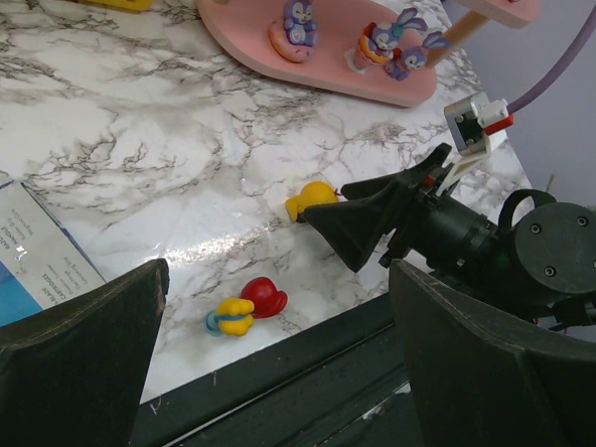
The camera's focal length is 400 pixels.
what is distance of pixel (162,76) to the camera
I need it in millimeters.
404 mm, roughly.
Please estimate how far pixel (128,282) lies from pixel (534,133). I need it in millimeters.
roughly 849 mm
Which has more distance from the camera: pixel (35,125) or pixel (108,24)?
The more distant is pixel (108,24).
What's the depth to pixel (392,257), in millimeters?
That's 347 mm.
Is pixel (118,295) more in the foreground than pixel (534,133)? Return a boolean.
true
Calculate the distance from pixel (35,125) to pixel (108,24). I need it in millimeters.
About 139 mm, straight-line.
